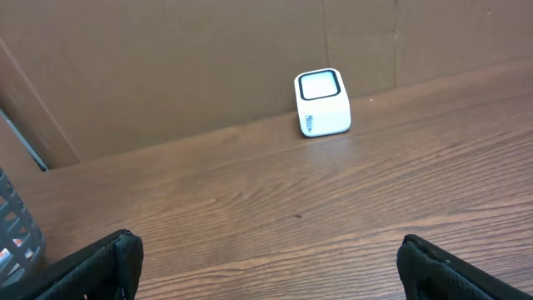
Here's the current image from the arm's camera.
Input: is the grey grid basket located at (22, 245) left of the jaws
True or false?
Output: True.
Input: From the fingertips, how far forward (along the gripper axis) is the grey grid basket?
Output: 0.149 m or so.
